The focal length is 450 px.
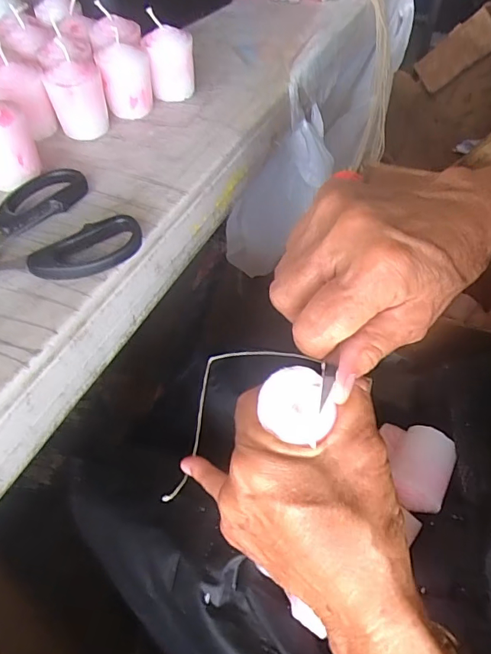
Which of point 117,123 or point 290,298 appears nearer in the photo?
point 290,298

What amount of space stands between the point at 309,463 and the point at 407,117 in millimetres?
1021

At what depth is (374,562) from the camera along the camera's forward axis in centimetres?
17.2

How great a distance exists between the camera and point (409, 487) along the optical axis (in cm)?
27.1

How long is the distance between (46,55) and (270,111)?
6.79 inches

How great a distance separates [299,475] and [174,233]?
17.1 centimetres

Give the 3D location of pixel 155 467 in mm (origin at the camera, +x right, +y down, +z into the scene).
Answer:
(-71, 110, 355)

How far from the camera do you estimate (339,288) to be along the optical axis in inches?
7.48

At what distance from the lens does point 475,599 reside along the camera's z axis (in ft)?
0.791

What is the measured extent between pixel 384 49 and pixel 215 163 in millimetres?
338

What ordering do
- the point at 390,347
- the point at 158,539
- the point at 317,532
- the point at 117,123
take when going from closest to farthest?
1. the point at 317,532
2. the point at 390,347
3. the point at 158,539
4. the point at 117,123

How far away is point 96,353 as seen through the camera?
25.2 cm

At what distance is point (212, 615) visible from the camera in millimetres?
279

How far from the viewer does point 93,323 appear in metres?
0.243

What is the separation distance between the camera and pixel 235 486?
7.63 inches

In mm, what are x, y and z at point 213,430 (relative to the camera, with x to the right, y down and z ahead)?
(-27, 89, 388)

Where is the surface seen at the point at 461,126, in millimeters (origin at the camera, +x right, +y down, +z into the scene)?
(522, -485, 1091)

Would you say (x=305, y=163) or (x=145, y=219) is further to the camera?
(x=305, y=163)

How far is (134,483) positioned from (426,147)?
1.090 metres

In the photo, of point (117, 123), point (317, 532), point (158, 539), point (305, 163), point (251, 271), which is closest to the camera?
point (317, 532)

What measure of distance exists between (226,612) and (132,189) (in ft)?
0.904

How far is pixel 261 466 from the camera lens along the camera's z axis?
18.9cm

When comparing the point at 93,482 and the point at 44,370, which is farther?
the point at 93,482
